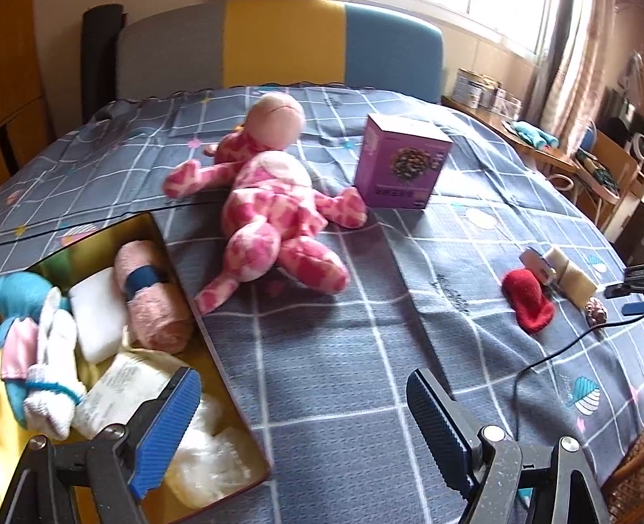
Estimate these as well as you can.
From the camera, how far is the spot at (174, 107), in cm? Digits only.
63.6
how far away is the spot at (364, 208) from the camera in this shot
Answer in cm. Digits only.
34.7
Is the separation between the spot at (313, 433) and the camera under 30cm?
yes
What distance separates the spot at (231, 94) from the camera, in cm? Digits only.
64.6
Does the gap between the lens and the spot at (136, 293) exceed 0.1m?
yes
